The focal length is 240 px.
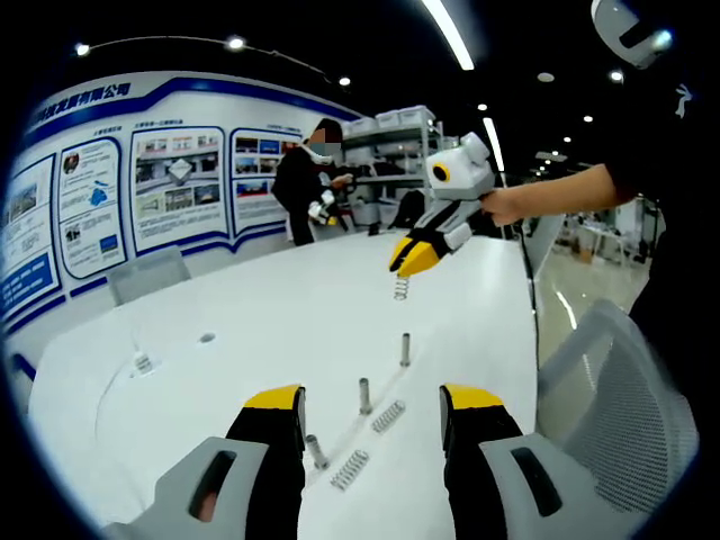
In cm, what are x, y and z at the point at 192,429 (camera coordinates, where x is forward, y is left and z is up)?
(20.7, 23.9, -21.0)

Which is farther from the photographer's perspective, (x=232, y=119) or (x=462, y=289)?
(x=232, y=119)

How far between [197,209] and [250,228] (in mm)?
633

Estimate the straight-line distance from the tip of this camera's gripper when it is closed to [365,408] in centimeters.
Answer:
19.1

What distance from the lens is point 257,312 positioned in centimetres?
55.6

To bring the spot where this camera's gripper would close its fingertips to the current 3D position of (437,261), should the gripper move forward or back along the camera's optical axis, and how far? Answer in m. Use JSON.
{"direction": "forward", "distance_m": 0.150}

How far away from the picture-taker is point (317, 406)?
284mm

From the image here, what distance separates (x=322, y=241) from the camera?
4.928ft

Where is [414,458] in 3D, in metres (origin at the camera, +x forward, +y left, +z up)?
(0.203, -0.052, -0.202)

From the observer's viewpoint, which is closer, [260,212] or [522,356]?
[522,356]

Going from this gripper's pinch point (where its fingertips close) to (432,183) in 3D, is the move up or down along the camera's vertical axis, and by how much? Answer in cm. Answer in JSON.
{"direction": "up", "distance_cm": 18.4}

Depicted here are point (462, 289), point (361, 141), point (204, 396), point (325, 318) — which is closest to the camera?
point (204, 396)

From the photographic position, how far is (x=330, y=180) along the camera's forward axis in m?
1.649

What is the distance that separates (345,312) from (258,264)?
646mm

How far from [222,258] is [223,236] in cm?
20.9

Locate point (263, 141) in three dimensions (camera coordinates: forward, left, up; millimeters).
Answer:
(2083, 1113, 1439)

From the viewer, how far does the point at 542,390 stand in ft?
0.889

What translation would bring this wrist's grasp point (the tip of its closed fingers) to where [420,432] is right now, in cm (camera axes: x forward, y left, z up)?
(12.3, -6.0, -13.1)

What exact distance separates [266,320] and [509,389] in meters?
0.513

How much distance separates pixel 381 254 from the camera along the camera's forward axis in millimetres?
1089

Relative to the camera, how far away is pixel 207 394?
27.8 cm

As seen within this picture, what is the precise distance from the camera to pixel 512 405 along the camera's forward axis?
9.88 inches

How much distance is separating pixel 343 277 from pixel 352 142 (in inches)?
103.01

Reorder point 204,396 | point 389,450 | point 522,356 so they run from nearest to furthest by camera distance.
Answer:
point 389,450, point 204,396, point 522,356

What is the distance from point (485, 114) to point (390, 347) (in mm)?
5028

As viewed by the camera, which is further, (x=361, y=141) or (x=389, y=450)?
(x=361, y=141)

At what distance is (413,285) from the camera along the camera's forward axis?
0.711m
